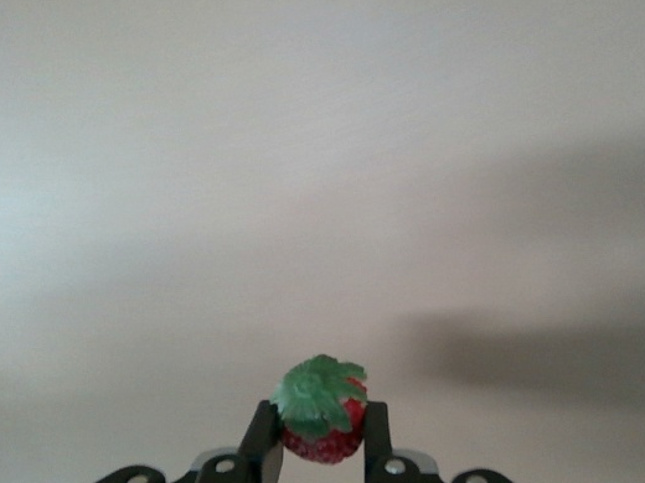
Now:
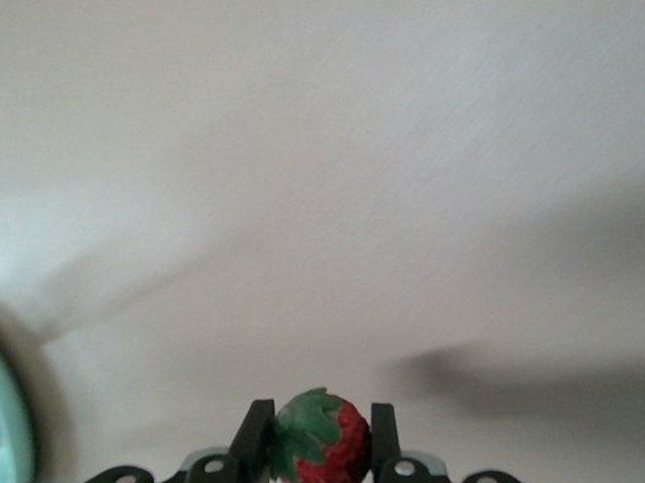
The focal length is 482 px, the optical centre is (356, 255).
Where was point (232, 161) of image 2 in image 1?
[34, 316]
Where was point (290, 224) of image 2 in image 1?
[74, 371]
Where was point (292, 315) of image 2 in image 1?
[74, 427]
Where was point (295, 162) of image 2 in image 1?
[79, 334]
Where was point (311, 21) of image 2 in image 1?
[92, 250]
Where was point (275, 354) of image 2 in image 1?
[62, 449]
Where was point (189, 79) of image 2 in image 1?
[2, 247]
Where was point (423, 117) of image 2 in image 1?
[159, 339]
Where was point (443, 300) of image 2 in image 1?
[167, 447]
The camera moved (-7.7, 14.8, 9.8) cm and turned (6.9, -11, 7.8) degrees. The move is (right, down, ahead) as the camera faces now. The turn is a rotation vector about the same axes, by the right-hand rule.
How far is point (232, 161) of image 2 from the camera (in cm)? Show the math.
Match in image 1: (34, 316)
Lens distortion: small
Corrected for the turn = (34, 316) rotated by (-6.9, 11, -7.8) degrees = (161, 402)
Parallax in y = 402 - 161 = 241 px
Pixels from centre = 402 - 255 = 147 px
Depth = (focal length · move down - pixels from centre · move ahead) / parallax = (482 · 14.8 - 147 · 9.8) / 241 = (7133.6 - 1440.6) / 241 = 5693 / 241 = 23.6 cm
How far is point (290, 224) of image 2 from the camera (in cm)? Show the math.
Match in image 1: (74, 371)
Lens distortion: small
Corrected for the turn = (74, 371) rotated by (-6.9, 11, -7.8) degrees = (199, 452)
Parallax in y = 452 - 224 = 228 px
Pixels from centre = 452 - 255 = 197 px
Depth = (focal length · move down - pixels from centre · move ahead) / parallax = (482 · 14.8 - 197 · 9.8) / 228 = (7133.6 - 1930.6) / 228 = 5203 / 228 = 22.8 cm
